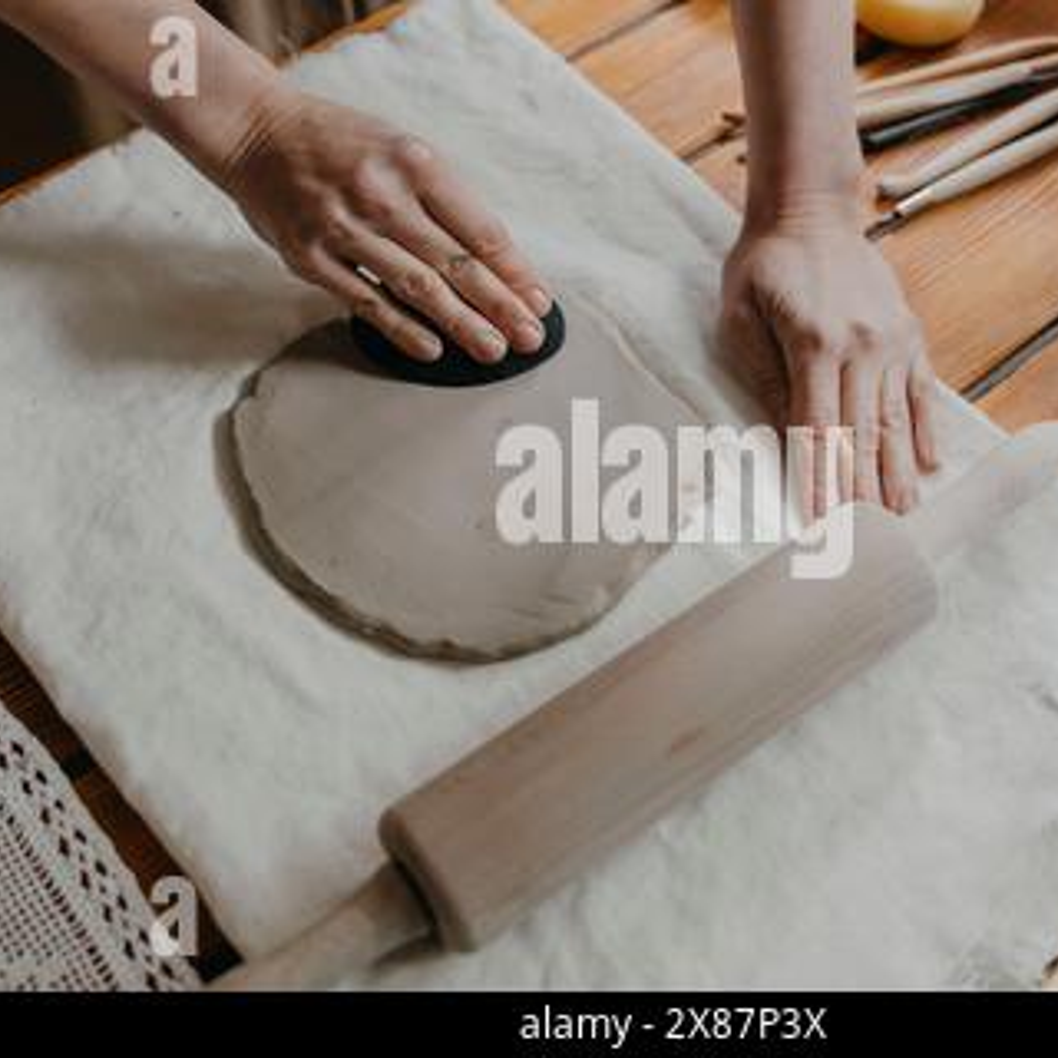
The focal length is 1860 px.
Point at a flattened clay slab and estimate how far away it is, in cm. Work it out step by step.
Pixel: (434, 494)
Edges: (243, 484), (692, 497)
Span in the image = √((692 − 243)² + (497 − 484)²) = 449 px
Real span ≈ 22.0 cm
Distance = focal length × real span / span in the image = 1860 × 22.0 / 449 = 91.1 cm
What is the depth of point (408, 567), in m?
0.891
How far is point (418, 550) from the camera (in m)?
0.894
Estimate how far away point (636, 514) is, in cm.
92.6
